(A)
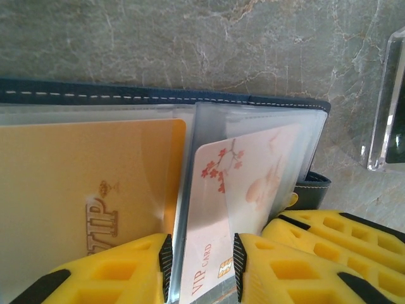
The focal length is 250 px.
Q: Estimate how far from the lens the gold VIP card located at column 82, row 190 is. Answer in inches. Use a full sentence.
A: Seen from the camera, the gold VIP card located at column 82, row 190 lies at a depth of 2.8 inches.
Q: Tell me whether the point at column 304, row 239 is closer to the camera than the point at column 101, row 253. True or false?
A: False.
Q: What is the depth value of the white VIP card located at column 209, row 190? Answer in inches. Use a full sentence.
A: The white VIP card located at column 209, row 190 appears at a camera distance of 3.6 inches.
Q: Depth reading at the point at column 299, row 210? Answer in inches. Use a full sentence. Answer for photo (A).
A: Looking through the camera, the point at column 299, row 210 is about 5.3 inches away.
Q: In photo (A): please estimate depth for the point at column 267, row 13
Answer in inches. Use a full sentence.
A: The point at column 267, row 13 is at a depth of 3.7 inches.
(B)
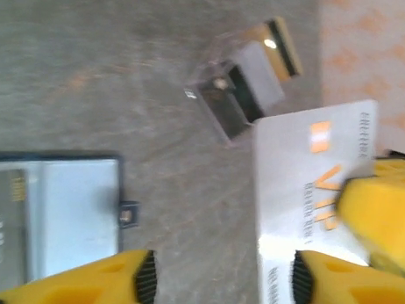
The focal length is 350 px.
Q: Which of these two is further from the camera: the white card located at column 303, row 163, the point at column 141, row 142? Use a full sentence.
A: Comparing the point at column 141, row 142 and the white card located at column 303, row 163, the more distant object is the point at column 141, row 142.
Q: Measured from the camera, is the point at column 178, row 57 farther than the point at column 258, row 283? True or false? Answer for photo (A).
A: True.
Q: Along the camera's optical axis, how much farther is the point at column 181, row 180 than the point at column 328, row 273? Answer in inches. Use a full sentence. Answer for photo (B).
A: The depth gap between the point at column 328, row 273 and the farther point at column 181, row 180 is 11.8 inches.
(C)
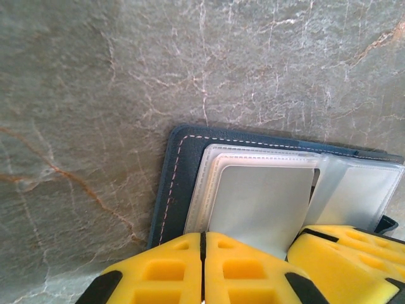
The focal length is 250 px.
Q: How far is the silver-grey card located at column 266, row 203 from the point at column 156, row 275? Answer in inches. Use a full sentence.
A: The estimated distance from the point at column 156, row 275 to the silver-grey card located at column 266, row 203 is 2.0 inches.
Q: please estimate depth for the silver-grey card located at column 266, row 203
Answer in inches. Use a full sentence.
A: From where the picture was taken, the silver-grey card located at column 266, row 203 is about 4.0 inches away.
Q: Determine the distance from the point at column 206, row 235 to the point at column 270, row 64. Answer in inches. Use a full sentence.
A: The point at column 270, row 64 lies at a distance from the point at column 206, row 235 of about 2.5 inches.
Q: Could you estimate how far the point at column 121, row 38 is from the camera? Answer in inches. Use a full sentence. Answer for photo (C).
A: From the look of it, the point at column 121, row 38 is 2.5 inches from the camera.
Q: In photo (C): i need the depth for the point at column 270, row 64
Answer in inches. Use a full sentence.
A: The camera sees the point at column 270, row 64 at a depth of 3.4 inches.
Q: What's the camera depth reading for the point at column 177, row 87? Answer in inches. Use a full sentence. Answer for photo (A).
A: The camera is separated from the point at column 177, row 87 by 3.4 inches.
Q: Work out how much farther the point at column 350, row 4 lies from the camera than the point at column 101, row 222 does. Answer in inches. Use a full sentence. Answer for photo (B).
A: Seen from the camera, the point at column 350, row 4 lies further off than the point at column 101, row 222 by about 17.4 inches.
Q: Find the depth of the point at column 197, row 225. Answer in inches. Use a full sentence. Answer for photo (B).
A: From the lens, the point at column 197, row 225 is about 15.6 inches away.
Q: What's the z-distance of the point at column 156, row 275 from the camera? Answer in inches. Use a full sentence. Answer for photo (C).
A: The z-distance from the camera to the point at column 156, row 275 is 2.8 inches.
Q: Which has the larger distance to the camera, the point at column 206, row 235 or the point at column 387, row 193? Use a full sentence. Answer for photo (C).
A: Between the point at column 206, row 235 and the point at column 387, row 193, the object deeper in the scene is the point at column 387, row 193.
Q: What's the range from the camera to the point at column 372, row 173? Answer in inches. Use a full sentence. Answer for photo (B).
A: The estimated depth of the point at column 372, row 173 from the camera is 5.3 inches.
